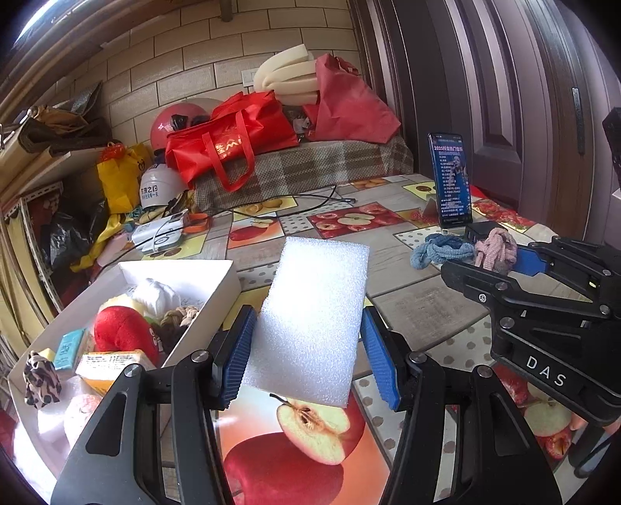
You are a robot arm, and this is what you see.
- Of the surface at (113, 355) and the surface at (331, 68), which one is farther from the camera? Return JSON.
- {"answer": "surface at (331, 68)"}
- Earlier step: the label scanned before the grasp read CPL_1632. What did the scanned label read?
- The scanned label read CPL_1632.
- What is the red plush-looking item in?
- The white open box.
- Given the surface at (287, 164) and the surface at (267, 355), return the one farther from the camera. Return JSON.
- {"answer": "surface at (287, 164)"}
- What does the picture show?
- Black gripper jaws with blue pads are around a white foam block over a table with a fruit-patterned cover, with a white box of small items, red bags and a phone nearby.
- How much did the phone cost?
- Can't tell from the photo.
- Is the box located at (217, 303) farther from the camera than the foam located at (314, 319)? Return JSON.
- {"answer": true}
